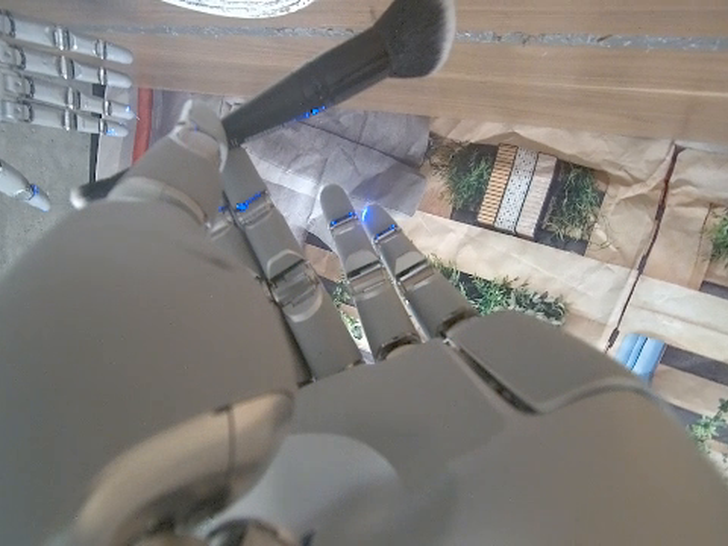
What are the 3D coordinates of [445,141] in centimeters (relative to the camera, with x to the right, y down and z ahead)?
(13.4, -20.3, 58.9)

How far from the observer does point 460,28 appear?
31.8 cm

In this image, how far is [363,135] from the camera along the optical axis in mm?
631

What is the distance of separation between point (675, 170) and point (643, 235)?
0.094 metres

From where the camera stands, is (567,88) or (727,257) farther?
(727,257)

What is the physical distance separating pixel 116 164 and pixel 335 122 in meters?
0.535

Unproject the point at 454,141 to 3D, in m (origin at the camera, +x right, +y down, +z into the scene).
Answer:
(0.148, -0.201, 0.585)

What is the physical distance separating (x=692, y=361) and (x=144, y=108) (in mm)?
1092

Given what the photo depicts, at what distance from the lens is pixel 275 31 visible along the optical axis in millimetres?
373

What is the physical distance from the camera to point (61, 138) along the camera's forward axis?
0.720 meters

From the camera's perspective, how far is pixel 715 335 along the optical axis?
53.1 centimetres

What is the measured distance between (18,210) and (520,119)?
98.4 cm

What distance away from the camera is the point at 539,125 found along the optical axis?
1.784 feet

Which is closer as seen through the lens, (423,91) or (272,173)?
(423,91)

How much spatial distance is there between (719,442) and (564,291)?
295mm

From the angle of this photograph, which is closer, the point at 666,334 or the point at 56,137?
the point at 666,334

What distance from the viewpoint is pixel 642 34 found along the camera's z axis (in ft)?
0.957

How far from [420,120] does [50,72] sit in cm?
49.6

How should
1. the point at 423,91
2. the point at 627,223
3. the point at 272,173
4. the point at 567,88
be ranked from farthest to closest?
the point at 272,173, the point at 627,223, the point at 423,91, the point at 567,88

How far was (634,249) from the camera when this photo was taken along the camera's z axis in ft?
1.757

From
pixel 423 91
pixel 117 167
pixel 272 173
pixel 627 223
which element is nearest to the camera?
pixel 423 91

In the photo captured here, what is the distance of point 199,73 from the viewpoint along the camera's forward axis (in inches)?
22.00

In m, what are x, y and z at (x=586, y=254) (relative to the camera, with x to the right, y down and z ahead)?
(0.338, -0.026, 0.552)
